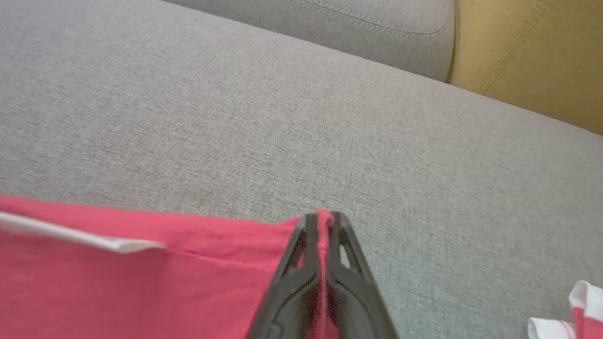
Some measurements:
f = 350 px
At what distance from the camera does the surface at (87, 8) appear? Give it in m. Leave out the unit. 0.301
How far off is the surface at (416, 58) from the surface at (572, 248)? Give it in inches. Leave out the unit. 12.7
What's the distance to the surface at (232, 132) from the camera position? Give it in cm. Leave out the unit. 23.7
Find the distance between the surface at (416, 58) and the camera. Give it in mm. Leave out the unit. 477
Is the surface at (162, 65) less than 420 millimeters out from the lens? yes
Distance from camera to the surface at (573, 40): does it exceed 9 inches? yes
